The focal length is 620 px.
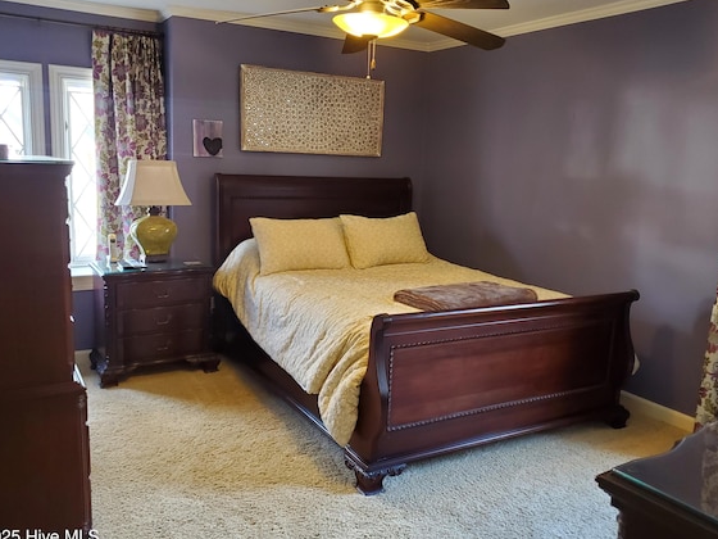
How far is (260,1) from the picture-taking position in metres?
3.84

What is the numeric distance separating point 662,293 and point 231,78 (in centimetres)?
308

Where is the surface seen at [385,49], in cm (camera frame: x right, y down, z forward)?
(21, -172, 483)

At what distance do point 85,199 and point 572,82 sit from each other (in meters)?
3.31

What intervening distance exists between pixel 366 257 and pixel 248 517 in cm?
210

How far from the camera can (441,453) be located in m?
2.80

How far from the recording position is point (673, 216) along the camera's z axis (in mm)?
3360

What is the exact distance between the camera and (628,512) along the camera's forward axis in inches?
40.0

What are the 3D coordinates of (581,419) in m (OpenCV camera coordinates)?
(1.16, 0.78, 3.22)

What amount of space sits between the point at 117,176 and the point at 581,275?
3.13 metres

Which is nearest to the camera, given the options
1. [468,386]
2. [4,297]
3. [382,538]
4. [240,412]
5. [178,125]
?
[4,297]

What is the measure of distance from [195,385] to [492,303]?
6.36ft

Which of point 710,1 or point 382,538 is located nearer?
point 382,538

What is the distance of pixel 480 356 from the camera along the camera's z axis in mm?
2839

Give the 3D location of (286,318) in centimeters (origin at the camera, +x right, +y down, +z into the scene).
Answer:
(-39, 26, 335)

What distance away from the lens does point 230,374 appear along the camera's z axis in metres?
4.08

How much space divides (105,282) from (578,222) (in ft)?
9.64

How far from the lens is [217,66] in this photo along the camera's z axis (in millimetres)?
4235

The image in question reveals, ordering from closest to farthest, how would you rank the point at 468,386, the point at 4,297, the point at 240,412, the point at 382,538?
1. the point at 4,297
2. the point at 382,538
3. the point at 468,386
4. the point at 240,412

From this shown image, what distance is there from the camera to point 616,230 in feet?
12.1

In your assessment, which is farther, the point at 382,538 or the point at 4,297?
the point at 382,538

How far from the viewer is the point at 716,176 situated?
3.15m

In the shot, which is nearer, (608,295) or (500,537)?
(500,537)
